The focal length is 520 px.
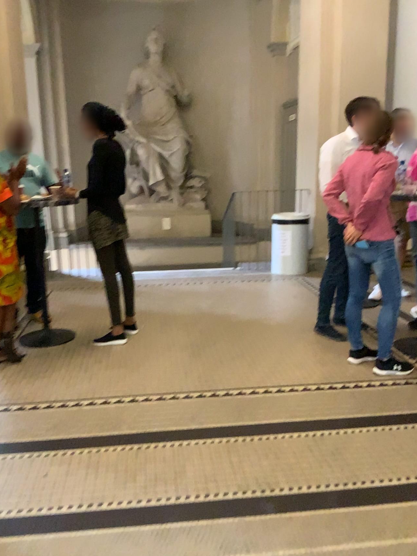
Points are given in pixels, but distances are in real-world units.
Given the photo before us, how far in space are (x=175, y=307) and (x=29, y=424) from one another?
234 centimetres

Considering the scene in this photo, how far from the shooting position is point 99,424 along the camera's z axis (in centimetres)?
277

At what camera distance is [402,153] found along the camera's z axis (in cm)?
375

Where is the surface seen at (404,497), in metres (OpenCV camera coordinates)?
(0.81, 0.91, 2.17)

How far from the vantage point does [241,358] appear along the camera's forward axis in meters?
3.69

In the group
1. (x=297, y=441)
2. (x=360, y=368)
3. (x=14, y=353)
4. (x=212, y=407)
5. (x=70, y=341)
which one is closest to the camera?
(x=297, y=441)

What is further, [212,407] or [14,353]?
[14,353]

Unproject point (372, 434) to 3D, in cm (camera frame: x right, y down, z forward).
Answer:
(83, 79, 265)

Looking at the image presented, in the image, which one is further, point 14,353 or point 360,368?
point 14,353

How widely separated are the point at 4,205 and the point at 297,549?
2721 millimetres

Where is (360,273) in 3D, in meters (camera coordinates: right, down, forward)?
(1.00, -0.03, 3.43)

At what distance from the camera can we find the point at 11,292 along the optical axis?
3.57 metres

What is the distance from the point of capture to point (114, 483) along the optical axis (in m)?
2.28

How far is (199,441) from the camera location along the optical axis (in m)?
2.61

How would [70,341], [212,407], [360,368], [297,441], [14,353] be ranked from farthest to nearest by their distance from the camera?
[70,341]
[14,353]
[360,368]
[212,407]
[297,441]

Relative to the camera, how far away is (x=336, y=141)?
12.3 ft

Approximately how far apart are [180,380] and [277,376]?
63 centimetres

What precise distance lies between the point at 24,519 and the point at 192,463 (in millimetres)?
759

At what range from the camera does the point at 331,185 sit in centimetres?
345

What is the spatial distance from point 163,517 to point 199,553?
242 millimetres

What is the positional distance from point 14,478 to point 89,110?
2.51 m

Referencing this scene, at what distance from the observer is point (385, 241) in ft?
10.8

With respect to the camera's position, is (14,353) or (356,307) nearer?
(356,307)
